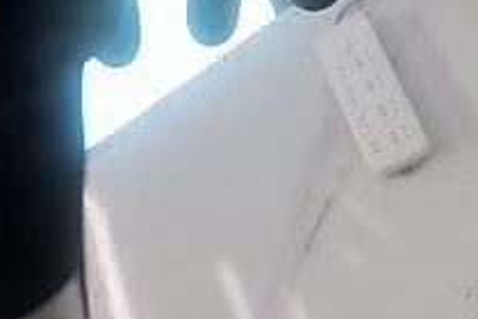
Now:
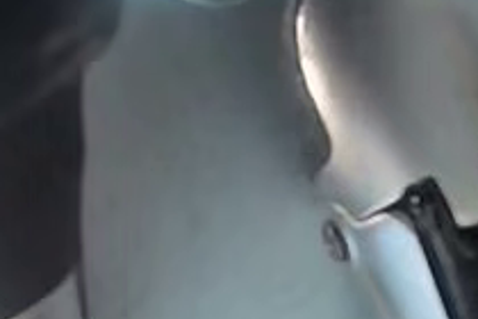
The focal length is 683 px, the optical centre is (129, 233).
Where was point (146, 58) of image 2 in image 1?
out of view
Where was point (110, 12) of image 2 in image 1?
on the gripper
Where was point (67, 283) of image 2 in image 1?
on the gripper
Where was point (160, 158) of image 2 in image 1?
out of view
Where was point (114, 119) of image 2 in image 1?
out of view
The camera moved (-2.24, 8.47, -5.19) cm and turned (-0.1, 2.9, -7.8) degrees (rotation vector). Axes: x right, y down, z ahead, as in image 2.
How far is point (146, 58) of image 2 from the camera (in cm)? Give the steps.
In image 1: out of view, so can't triangulate
Depth ≈ 8.8 cm
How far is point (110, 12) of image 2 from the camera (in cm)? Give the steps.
In image 1: it moves with the camera, so can't triangulate
Depth ≈ 6.9 cm
